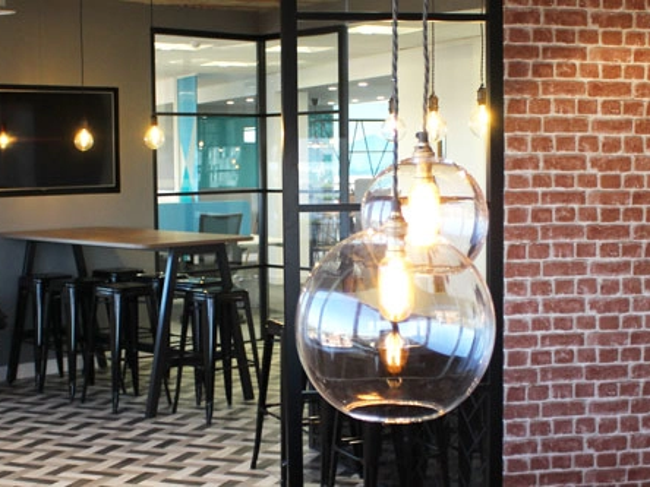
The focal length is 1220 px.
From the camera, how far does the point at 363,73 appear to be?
4948 millimetres

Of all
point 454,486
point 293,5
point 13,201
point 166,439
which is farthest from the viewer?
point 13,201

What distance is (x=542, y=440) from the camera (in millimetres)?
4778

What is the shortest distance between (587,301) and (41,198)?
16.9 ft

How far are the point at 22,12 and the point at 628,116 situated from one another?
5.25m

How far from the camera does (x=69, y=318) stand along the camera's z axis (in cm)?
800

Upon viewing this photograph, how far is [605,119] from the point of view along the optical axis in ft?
15.4

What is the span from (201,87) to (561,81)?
5280mm

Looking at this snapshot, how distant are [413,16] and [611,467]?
1937 mm

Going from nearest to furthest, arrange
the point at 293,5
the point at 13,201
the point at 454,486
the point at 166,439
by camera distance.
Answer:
the point at 293,5 < the point at 454,486 < the point at 166,439 < the point at 13,201

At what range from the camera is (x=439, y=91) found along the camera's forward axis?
4789mm

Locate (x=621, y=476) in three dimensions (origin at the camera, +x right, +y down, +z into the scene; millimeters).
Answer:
(1180, 927, 4857)

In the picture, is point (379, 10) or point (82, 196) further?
point (82, 196)

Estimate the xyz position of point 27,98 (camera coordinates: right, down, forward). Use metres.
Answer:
(-2.12, -1.03, 8.72)

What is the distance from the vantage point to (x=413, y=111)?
5.40 meters

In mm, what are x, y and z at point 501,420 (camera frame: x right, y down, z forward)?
(683, 686, 4729)

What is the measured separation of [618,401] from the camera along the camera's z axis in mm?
4811

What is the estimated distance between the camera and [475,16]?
4.61m

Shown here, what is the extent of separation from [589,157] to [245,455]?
256cm

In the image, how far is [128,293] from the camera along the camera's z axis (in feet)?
24.9

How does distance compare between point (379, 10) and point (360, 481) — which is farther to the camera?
point (360, 481)

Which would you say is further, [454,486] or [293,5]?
[454,486]

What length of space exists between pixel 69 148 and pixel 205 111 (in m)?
1.21
